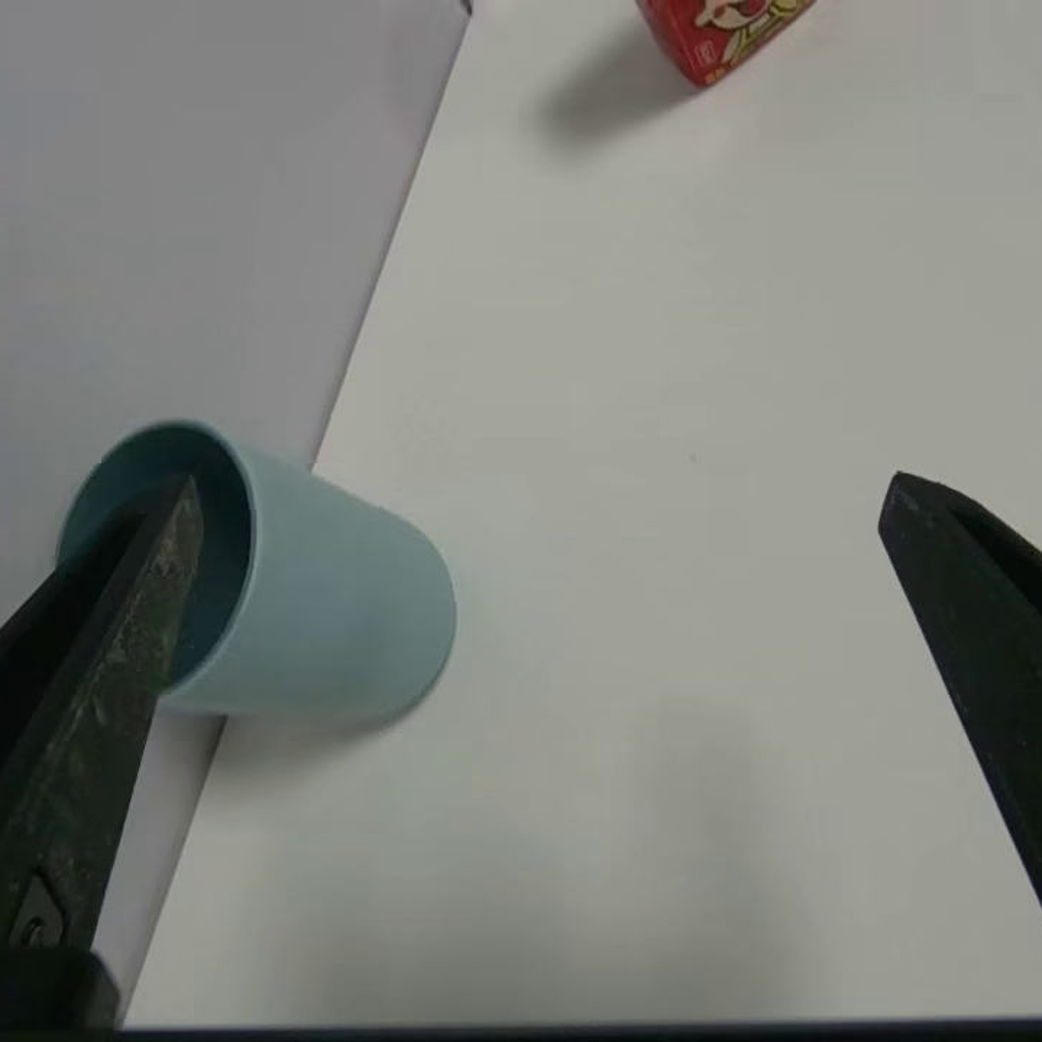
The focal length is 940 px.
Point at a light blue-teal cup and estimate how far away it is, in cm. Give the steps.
Position in the image: (335, 608)
Endpoints: (205, 714), (306, 468)
Apparent span = √((306 - 205)² + (714 - 468)²) = 266 px
True span ≈ 6.8 cm
Distance from the camera = focal length × true span / apparent span = 940 × 6.8 / 266 = 24.0 cm
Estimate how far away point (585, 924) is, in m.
0.268
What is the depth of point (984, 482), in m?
0.245
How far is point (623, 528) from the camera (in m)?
0.292
